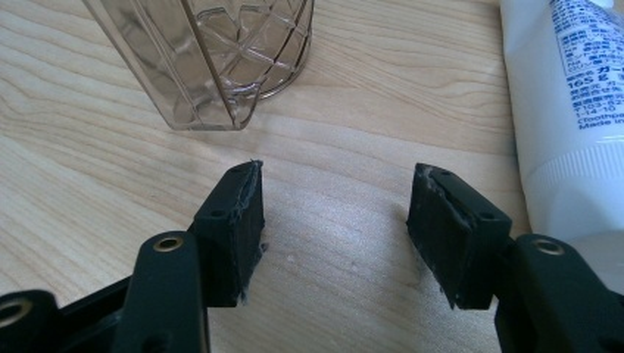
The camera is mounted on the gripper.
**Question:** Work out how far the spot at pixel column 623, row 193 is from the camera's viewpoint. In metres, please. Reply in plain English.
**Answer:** I'd estimate 0.073 m.

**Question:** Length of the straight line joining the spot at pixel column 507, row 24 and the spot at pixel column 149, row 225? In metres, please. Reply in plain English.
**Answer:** Approximately 0.173 m.

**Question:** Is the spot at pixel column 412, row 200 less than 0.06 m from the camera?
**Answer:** no

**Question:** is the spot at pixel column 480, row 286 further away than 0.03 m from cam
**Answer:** yes

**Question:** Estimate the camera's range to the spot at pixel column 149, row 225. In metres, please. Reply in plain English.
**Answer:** Maybe 0.108 m.

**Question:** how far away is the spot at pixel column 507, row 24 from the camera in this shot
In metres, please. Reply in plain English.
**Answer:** Somewhere near 0.146 m.

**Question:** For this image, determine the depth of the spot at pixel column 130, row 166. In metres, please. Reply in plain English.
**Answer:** I'd say 0.119 m.

